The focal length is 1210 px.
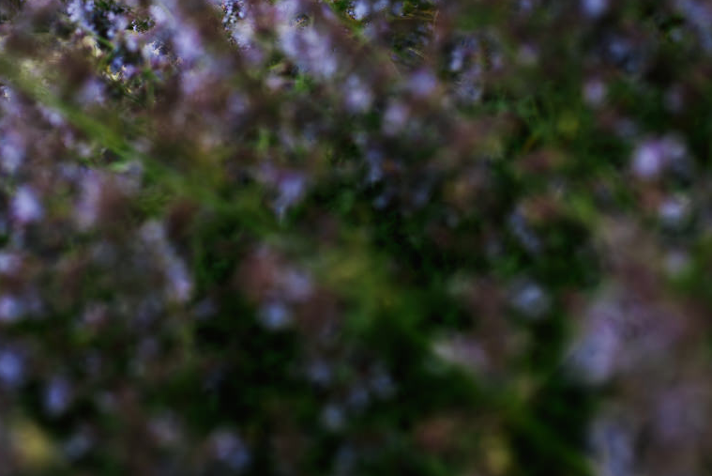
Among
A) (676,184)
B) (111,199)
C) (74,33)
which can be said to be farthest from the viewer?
(74,33)

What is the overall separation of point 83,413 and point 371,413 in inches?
15.2

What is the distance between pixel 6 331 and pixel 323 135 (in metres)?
0.52

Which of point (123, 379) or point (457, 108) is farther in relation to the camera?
point (457, 108)

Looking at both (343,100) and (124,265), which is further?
(343,100)

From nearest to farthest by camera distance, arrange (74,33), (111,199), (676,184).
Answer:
(111,199) < (676,184) < (74,33)

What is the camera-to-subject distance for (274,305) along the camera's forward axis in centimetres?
135

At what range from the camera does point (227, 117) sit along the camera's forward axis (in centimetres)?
156

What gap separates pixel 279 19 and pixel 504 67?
20.5 inches

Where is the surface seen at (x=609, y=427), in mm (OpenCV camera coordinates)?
(227, 169, 1093)

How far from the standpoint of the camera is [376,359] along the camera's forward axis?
1456 mm

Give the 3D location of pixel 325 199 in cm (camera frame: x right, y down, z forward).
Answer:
(-5, -6, 195)

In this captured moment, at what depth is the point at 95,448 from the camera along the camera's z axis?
1.36 meters

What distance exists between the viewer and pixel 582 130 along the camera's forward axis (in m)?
1.53

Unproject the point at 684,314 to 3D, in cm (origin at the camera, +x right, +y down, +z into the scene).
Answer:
(25, 6, 92)

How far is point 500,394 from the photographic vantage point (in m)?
1.20

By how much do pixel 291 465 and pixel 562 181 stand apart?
500 millimetres

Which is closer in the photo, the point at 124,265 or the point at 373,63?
the point at 124,265

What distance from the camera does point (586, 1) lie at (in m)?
1.46

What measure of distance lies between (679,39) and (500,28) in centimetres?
40

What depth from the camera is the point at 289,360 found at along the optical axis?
1761mm

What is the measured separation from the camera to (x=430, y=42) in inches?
88.2

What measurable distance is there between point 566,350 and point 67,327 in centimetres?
66
